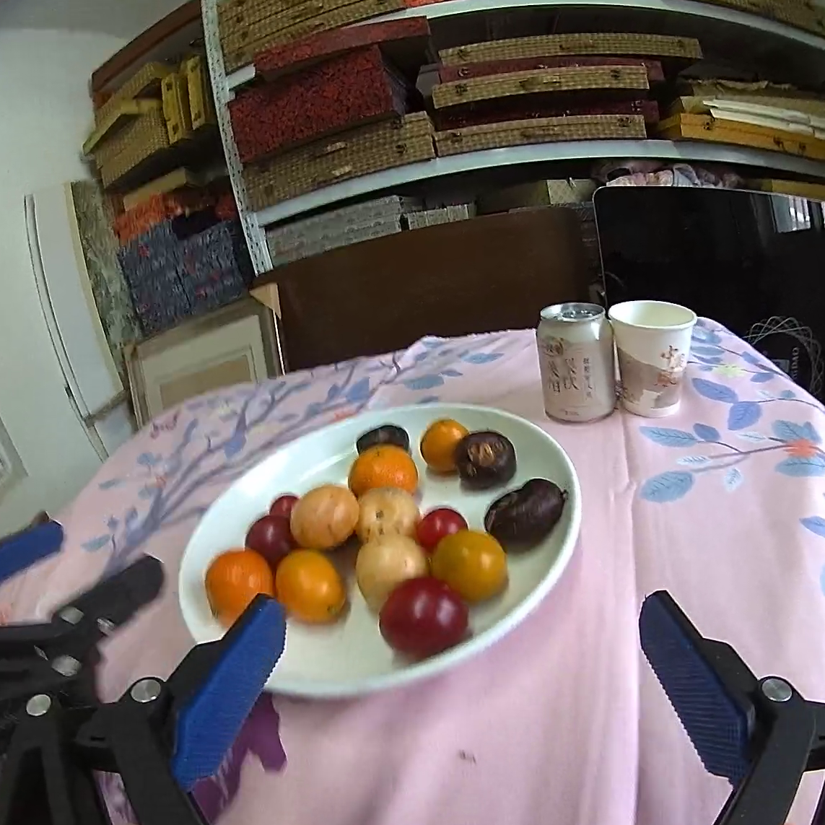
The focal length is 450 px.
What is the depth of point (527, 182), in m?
1.006
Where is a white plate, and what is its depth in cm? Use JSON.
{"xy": [346, 659], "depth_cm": 20.5}
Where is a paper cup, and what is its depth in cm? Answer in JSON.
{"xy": [651, 333], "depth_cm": 30.0}
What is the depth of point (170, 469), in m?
0.445
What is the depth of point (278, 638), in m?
0.106
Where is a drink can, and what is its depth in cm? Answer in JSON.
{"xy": [575, 336], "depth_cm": 32.7}
